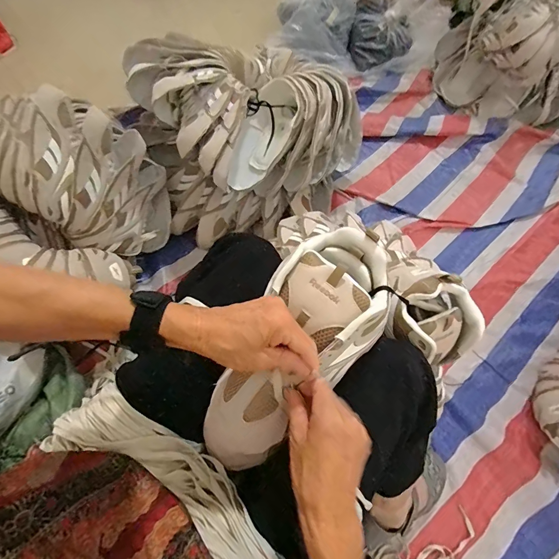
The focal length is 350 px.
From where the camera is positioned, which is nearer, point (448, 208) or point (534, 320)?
point (534, 320)

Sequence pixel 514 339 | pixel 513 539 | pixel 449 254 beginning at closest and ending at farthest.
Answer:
pixel 513 539, pixel 514 339, pixel 449 254

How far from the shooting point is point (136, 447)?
0.35m

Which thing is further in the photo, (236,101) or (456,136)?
(456,136)

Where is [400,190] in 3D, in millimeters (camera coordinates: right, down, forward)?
(338, -248, 965)

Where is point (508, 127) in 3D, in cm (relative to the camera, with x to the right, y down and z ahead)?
(68.9, -45.8, 104.1)

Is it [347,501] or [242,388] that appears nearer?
[347,501]

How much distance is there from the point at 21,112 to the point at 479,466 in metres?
1.09

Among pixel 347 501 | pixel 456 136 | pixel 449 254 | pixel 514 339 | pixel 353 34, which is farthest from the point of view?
pixel 353 34

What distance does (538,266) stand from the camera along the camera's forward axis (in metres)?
0.88

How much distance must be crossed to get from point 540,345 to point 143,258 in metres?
0.94

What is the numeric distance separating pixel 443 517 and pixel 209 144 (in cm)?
83.4

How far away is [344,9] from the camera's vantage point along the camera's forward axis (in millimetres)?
1109

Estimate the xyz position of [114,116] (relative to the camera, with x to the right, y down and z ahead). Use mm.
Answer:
(-466, -461, 977)

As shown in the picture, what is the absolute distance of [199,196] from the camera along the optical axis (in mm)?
796

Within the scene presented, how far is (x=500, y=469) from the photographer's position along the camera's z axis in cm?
66.0

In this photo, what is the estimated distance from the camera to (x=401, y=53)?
116.0 centimetres

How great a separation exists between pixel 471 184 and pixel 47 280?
1.05 meters

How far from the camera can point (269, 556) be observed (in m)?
0.32

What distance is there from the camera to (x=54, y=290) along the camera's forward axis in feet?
0.82

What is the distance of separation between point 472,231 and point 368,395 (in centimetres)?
69.0

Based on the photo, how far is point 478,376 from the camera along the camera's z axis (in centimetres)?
75.7

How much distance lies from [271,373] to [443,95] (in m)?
1.19
